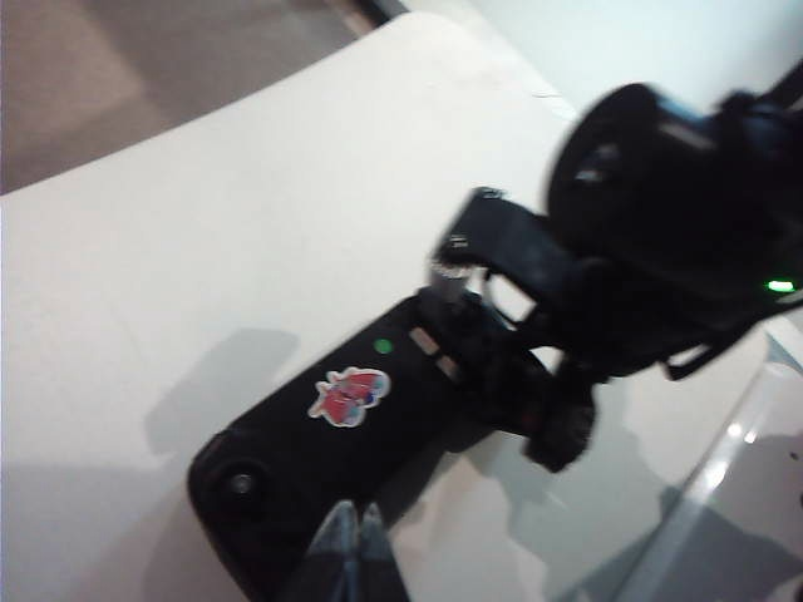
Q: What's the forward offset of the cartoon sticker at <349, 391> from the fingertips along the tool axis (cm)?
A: 20.9
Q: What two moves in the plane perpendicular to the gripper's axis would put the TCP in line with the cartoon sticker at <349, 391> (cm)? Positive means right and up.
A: -3.1, -13.4
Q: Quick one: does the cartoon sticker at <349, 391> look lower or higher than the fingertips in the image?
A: higher
